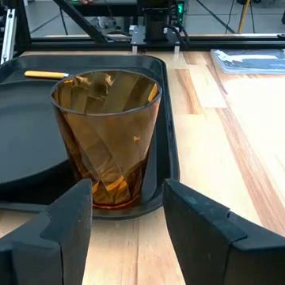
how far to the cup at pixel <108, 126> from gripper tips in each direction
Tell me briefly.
0.4 in left, 0.2 in up and 3.1 in forward to get there.
